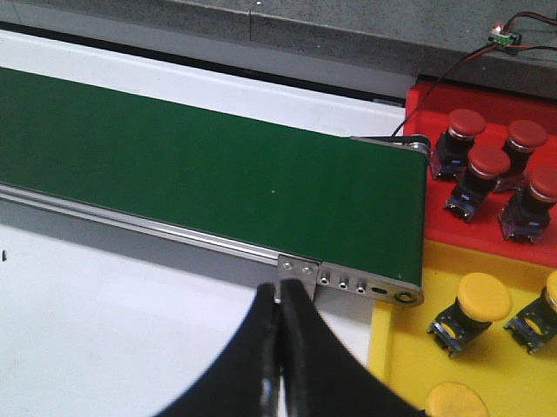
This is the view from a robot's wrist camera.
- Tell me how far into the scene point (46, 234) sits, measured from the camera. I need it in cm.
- Its depth is about 42.4 cm.
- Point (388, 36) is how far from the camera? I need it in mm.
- Looks like 509 mm.
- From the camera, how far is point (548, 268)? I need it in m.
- Depth: 0.382 m.
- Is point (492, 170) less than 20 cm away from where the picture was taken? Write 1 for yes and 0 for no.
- 0
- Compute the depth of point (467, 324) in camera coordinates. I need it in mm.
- About 324 mm.
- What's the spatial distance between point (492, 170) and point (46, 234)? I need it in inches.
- Best guess: 16.9 in.
